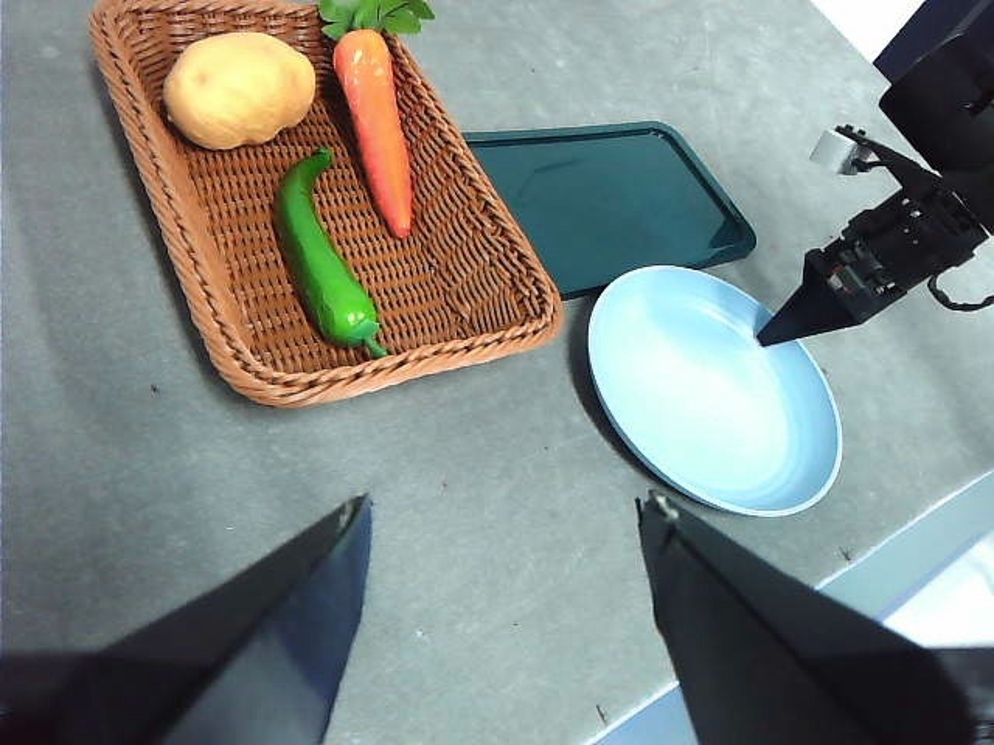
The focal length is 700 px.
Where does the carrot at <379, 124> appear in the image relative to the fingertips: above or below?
The carrot at <379, 124> appears above the fingertips in the image.

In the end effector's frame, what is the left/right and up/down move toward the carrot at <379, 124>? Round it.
8 cm left and 6 cm up to line up with the carrot at <379, 124>.

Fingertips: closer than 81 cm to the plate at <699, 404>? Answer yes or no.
yes

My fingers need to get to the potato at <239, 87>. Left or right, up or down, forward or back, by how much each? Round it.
It needs 16 cm left, 8 cm up and 34 cm forward.

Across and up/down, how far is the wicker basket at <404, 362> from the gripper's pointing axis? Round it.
The alignment correction needed for the wicker basket at <404, 362> in the gripper's frame is 5 cm left and 5 cm down.

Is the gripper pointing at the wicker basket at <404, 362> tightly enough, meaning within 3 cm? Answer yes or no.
no

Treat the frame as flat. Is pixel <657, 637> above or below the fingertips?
In the frame, pixel <657, 637> is below the fingertips.

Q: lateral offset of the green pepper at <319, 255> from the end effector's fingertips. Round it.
11 cm left, roughly.

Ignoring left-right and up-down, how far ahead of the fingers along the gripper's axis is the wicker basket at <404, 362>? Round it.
About 22 cm.

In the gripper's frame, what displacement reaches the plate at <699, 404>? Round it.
Using the gripper's own axes, the move from the fingertips to the plate at <699, 404> is 13 cm right, 12 cm down and 35 cm forward.

